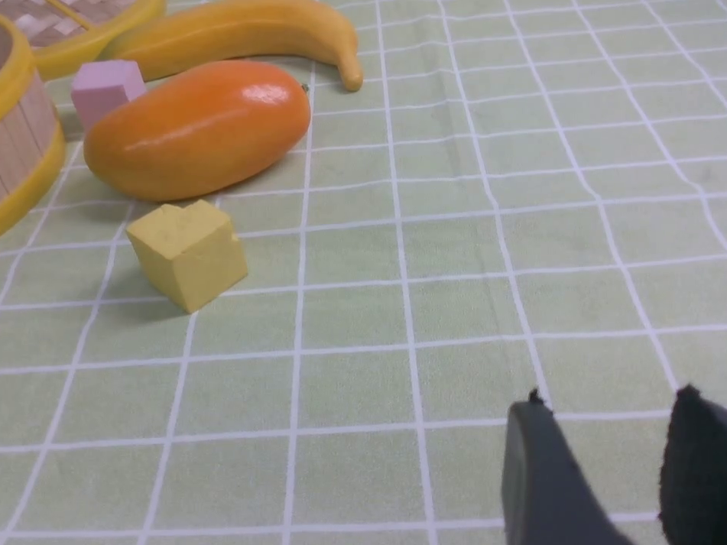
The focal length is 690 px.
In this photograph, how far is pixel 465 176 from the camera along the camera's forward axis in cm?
38.1

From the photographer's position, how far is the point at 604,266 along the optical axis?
0.324 m

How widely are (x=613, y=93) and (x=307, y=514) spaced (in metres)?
0.321

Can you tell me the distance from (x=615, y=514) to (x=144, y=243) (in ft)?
0.711

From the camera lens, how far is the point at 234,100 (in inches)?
14.27

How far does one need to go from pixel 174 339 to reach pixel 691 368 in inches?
8.42

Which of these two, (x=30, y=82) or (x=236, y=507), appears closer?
(x=236, y=507)

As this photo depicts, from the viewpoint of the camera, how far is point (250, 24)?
1.577 feet

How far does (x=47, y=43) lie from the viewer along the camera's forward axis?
50.4cm

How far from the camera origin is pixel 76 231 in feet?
1.203

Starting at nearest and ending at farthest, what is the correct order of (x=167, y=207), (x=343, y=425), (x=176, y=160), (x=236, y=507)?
(x=236, y=507) < (x=343, y=425) < (x=167, y=207) < (x=176, y=160)

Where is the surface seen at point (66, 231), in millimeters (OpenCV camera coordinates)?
(-161, -22, 367)

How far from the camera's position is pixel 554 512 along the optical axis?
81mm

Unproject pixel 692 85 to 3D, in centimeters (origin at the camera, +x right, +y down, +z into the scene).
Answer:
(19.8, -11.3, 43.4)

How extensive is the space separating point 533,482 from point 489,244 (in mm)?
257

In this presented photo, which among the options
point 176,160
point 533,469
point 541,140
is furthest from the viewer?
point 541,140

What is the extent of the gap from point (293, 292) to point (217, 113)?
0.356 ft

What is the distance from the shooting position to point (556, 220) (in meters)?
0.349

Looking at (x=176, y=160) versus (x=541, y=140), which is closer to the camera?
(x=176, y=160)

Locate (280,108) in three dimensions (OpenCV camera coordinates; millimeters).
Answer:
(-45, -88, 373)

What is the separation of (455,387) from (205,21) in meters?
0.336

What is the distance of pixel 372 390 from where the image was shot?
0.916 feet

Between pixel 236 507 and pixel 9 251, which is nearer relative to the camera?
pixel 236 507
